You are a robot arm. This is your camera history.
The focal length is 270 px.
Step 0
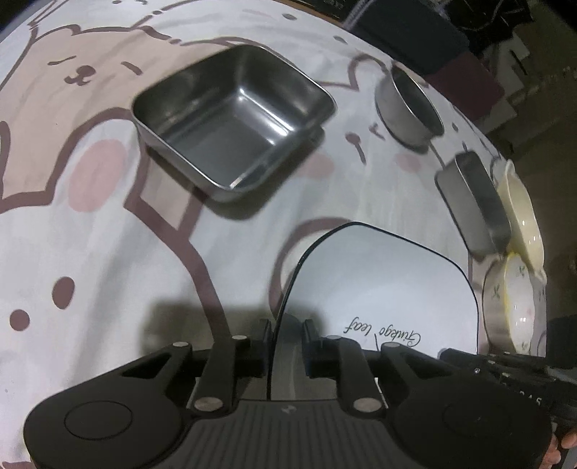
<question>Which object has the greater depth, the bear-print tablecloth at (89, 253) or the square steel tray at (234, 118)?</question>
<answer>the square steel tray</answer>
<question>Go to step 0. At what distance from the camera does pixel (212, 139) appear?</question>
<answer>0.194 metres</answer>
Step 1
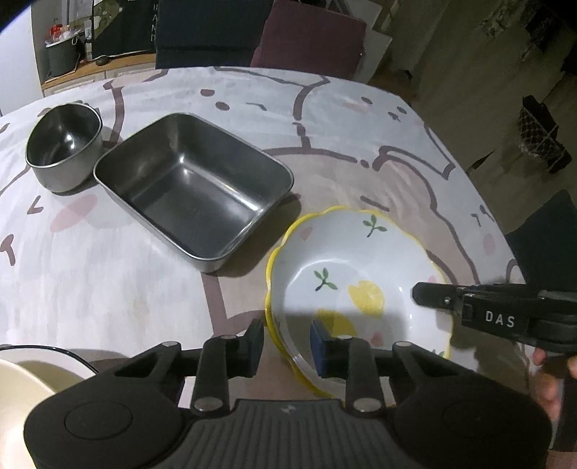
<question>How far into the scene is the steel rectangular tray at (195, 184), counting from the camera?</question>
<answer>0.229 metres</answer>
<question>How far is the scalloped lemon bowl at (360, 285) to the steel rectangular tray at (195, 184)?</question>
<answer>0.170 metres</answer>
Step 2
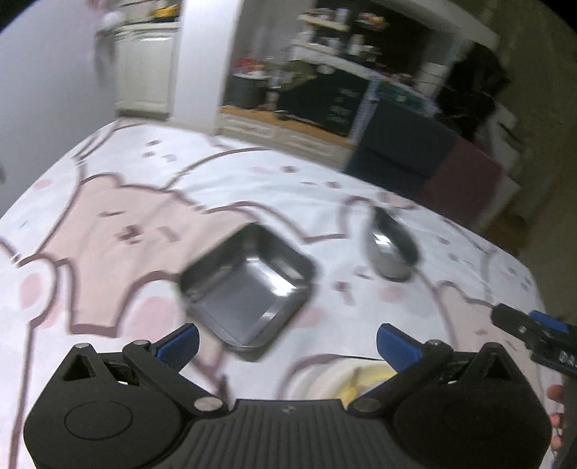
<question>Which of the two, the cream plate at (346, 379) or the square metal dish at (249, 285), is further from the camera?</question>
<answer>the square metal dish</answer>
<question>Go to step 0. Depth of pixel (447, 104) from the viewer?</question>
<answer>0.404 metres</answer>
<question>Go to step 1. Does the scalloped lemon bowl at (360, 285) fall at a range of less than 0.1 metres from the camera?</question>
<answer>no</answer>
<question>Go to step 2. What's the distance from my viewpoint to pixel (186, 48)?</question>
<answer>1.411 metres</answer>
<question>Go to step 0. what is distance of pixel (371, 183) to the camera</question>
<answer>0.248 metres</answer>
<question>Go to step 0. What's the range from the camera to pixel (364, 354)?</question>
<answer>0.091 metres</answer>
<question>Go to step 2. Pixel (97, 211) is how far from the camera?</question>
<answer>0.320 metres</answer>
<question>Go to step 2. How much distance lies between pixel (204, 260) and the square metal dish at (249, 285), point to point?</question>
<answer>0.065 metres</answer>
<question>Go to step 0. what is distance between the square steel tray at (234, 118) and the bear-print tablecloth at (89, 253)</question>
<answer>0.158 metres</answer>
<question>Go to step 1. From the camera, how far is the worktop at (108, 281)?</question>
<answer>0.169 metres</answer>
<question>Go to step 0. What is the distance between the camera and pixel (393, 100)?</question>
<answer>0.251 metres</answer>
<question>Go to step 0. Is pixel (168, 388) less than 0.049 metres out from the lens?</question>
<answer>no</answer>
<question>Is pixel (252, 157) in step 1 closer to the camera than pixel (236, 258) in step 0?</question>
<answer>no</answer>
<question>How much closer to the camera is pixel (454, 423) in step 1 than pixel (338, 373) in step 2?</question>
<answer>0.168 metres</answer>
